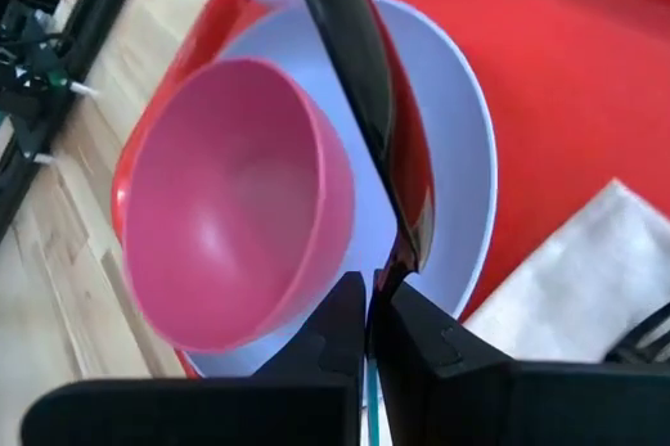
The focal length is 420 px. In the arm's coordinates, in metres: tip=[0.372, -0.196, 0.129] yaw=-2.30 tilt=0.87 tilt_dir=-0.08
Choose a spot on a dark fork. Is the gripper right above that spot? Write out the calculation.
Dark fork: at (650, 351)
Where the gripper would land: (485, 310)
Offset right in the image ≈ 0.061 m
Offset up in the image ≈ -0.018 m
Image right, in the arm's axes = (cos(yaw), sin(yaw)) = (cos(-2.30), sin(-2.30)) = (-0.666, -0.746)
Image up, in the arm's axes = (-sin(yaw), cos(yaw)) = (0.746, -0.666)
Move = offset right * image right + offset up * image up = 0.061 * (-0.666, -0.746) + (-0.018) * (0.746, -0.666) = (-0.054, -0.034) m
Goal = tip + move = (0.372, -0.196) + (-0.054, -0.034) = (0.318, -0.230) m
Distance to move = sqrt((-0.054)^2 + (-0.034)^2) = 0.064 m
Lined up (within 0.02 m)? 0.064 >= 0.02, so no
